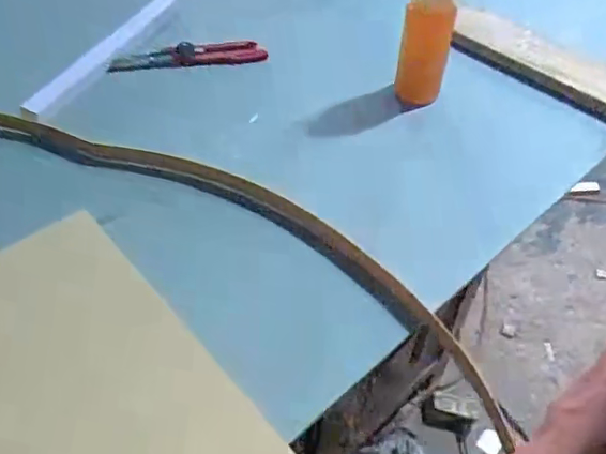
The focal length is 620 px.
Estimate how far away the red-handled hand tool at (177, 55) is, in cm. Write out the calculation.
Edge pixels: (110, 62), (268, 53)
Actual size across the line of sight ≈ 20.6 cm
Size in the image = √((268 − 110)² + (62 − 53)²) = 158 px
Distance = focal length × actual size / size in the image = 620 × 20.6 / 158 = 80.8 cm
